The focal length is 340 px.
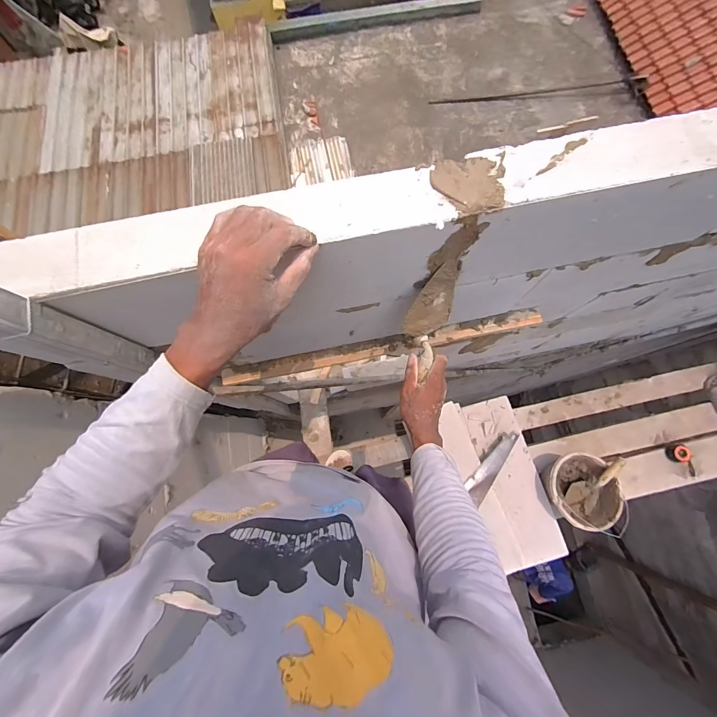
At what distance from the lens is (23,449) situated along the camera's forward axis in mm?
465

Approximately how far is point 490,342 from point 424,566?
780mm

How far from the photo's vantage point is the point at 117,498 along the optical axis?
1.016ft

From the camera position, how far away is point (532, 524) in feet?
4.019

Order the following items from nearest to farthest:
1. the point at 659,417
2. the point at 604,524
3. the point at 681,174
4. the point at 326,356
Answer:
the point at 681,174, the point at 326,356, the point at 604,524, the point at 659,417

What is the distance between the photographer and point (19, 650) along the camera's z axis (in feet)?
0.553

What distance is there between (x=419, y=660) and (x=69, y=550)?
270 mm

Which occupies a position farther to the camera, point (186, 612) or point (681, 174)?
point (681, 174)

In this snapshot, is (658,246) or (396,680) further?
(658,246)

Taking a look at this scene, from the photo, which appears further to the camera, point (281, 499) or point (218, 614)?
point (281, 499)

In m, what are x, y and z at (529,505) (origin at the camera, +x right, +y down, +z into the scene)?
(0.619, 0.533, 1.250)

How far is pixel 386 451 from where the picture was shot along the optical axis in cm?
142.1

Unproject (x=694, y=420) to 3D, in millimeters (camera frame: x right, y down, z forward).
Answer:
(1398, 259, 1432)

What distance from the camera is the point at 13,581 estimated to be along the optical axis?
0.220m

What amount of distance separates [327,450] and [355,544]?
3.823 ft

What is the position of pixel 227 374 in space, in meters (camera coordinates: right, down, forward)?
(-0.280, 0.035, 0.739)

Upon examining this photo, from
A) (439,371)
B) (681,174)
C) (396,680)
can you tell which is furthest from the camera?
(439,371)

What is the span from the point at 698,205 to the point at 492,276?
0.267 m

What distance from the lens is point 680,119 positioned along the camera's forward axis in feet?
1.285

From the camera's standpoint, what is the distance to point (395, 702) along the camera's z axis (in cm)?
18.3

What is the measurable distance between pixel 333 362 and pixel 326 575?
52.2cm

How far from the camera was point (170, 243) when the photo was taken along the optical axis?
369 millimetres

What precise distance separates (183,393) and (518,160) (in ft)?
1.400
